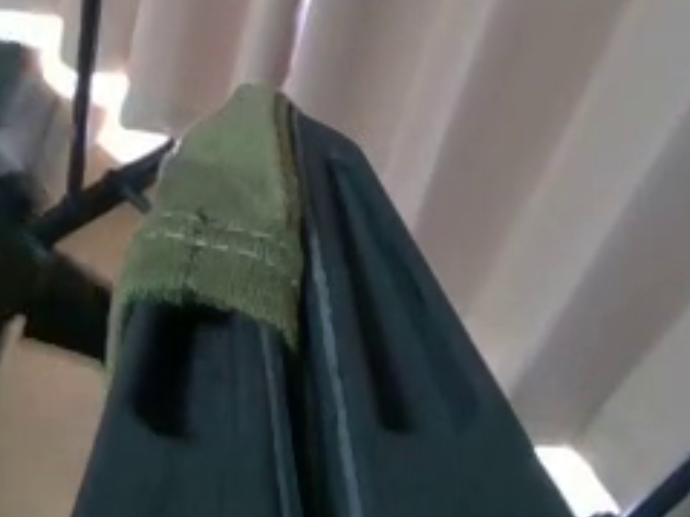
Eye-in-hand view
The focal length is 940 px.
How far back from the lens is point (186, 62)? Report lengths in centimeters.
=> 127.1 cm
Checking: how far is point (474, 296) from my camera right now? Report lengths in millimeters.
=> 1161 mm
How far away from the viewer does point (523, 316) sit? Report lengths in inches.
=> 42.4 in
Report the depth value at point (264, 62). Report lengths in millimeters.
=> 1113 mm
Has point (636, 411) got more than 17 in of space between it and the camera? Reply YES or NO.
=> YES
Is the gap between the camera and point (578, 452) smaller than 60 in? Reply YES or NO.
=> YES
